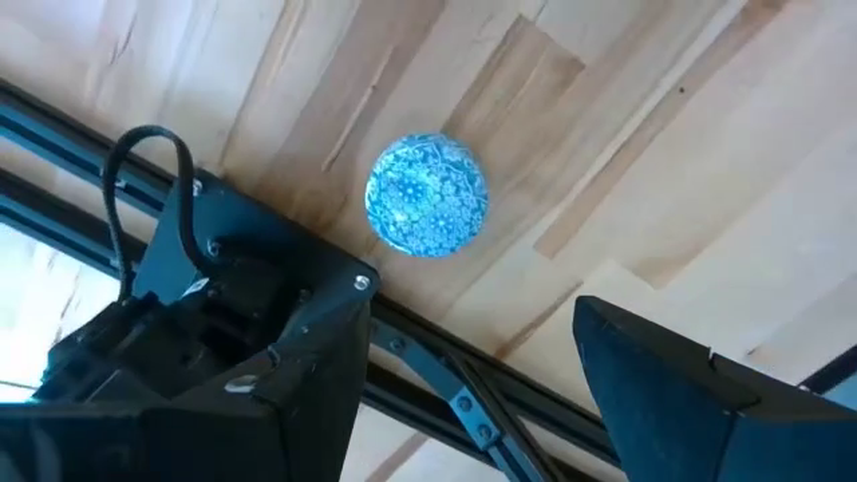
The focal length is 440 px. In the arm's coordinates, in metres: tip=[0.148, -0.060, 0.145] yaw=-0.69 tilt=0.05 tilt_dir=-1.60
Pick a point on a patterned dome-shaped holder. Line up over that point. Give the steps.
Patterned dome-shaped holder: pixel (426, 189)
Going straight down, the gripper lands at: (445, 195)
Offset right in the picture ≈ -0.010 m
Offset up in the picture ≈ 0.004 m
Picture right, in the arm's axes = (cos(yaw), sin(yaw)) = (cos(-0.69), sin(-0.69)) = (0.771, -0.637)
Picture up, in the arm's axes = (-sin(yaw), cos(yaw)) = (0.637, 0.771)
Move = offset right × picture right + offset up × picture up = -0.010 × (0.771, -0.637) + 0.004 × (0.637, 0.771) = (-0.005, 0.009) m
Goal = tip + move = (0.148, -0.060) + (-0.005, 0.009) = (0.143, -0.051) m
Length of the move = √((-0.005)² + 0.009²) = 0.010 m
Lined up before moving (within 0.02 m)? 0.010 < 0.02, so yes
